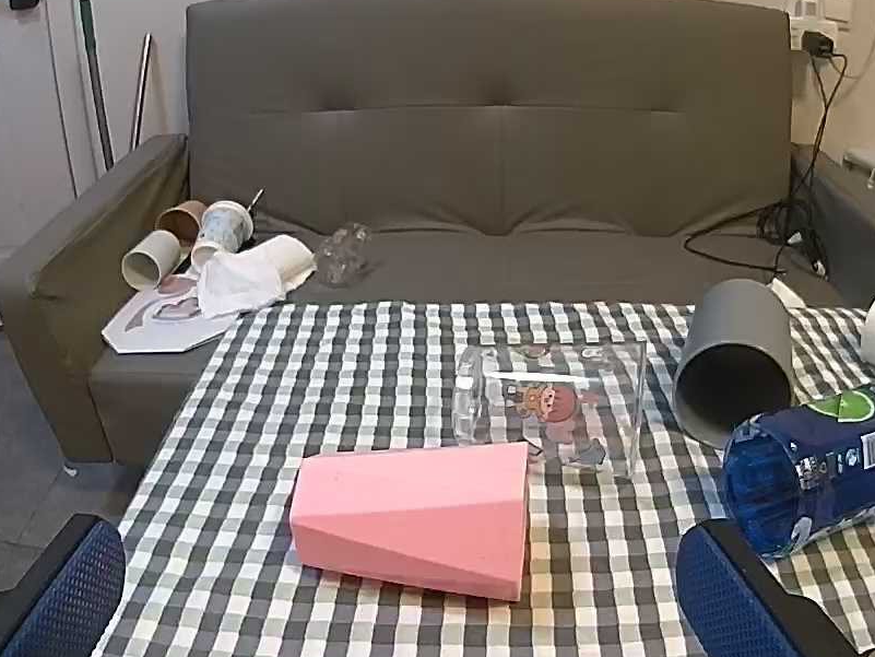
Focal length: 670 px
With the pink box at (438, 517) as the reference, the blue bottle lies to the right in the picture.
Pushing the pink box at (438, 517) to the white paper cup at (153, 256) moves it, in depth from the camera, farther
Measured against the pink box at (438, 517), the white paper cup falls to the left in the image.
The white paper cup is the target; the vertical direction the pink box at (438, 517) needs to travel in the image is up.
